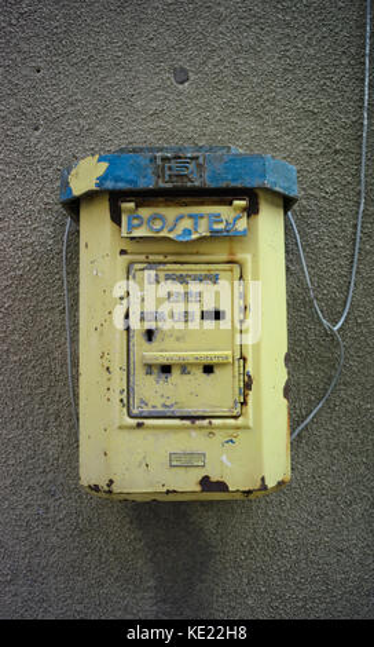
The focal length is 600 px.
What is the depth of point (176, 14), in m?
1.06
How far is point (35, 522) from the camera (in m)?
1.04
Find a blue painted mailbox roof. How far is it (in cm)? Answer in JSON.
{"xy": [176, 171], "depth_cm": 80.6}
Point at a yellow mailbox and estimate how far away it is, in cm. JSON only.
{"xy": [182, 322], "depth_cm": 81.8}
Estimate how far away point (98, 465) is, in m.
0.83
